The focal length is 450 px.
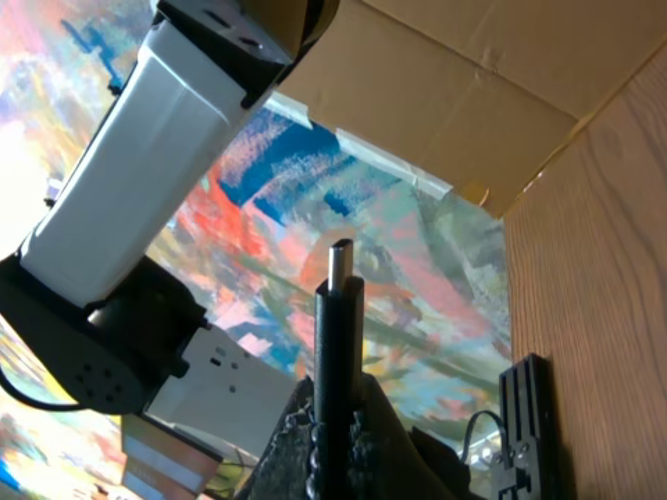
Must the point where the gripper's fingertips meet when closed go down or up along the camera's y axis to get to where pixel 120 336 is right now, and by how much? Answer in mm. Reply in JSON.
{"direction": "down", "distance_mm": 23}

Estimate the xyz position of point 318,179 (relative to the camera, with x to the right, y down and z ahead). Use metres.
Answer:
(-0.030, -0.141, 0.906)

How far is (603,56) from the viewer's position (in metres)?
0.623

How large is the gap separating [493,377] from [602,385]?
30.19 inches

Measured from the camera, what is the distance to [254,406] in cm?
32.9

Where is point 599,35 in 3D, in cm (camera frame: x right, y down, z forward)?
(35.8, -28.9, 60.8)

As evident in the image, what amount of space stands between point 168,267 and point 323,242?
18.09 inches

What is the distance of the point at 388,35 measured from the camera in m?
0.676

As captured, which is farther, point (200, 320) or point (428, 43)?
point (428, 43)

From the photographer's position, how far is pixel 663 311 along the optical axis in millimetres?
402

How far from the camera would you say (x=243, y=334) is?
1307mm

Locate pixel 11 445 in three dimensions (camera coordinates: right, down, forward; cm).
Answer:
(-179.6, 109.1, 245.7)

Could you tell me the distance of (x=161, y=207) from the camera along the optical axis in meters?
0.241

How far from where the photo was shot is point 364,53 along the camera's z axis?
70.4 cm

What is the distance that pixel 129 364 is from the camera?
11.25 inches

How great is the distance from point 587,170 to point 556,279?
0.562 feet

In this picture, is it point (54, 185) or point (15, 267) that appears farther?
point (54, 185)

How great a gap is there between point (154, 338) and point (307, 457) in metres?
0.270

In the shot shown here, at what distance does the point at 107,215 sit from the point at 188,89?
0.092m

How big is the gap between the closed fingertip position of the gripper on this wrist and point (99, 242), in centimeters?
21.2

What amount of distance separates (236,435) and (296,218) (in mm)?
695

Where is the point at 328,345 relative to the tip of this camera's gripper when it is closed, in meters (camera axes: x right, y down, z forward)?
(0.001, -0.018, -0.016)

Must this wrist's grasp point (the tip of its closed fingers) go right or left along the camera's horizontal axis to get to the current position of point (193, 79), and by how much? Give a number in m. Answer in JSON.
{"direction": "left", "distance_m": 0.059}

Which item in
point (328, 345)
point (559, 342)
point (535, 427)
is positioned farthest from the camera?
point (559, 342)

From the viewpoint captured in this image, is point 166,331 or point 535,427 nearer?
point 166,331

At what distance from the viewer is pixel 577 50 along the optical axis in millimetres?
628

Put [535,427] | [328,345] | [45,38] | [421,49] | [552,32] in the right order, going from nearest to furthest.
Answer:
[328,345] → [535,427] → [552,32] → [421,49] → [45,38]
